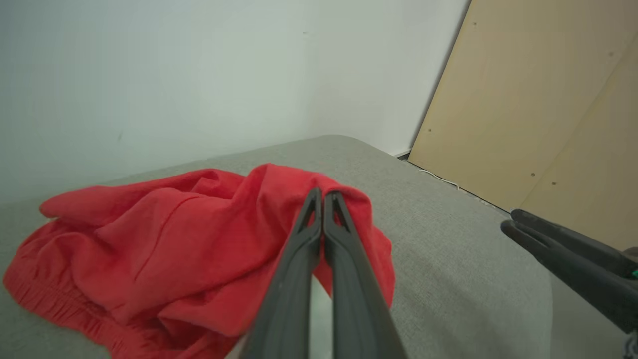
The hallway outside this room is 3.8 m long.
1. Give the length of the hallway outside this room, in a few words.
3.8 m
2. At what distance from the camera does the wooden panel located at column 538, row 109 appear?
Depth: 88.4 cm.
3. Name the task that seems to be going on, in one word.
Folding
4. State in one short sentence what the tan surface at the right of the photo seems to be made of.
It seems to be made of wood.
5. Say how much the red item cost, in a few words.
Can't tell from the photo.
